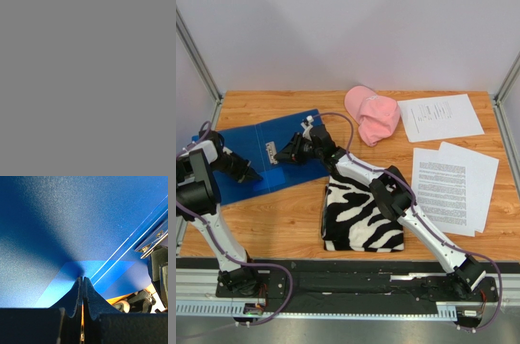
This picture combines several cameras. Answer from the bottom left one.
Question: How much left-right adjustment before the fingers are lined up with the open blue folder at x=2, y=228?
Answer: 1.5 in left

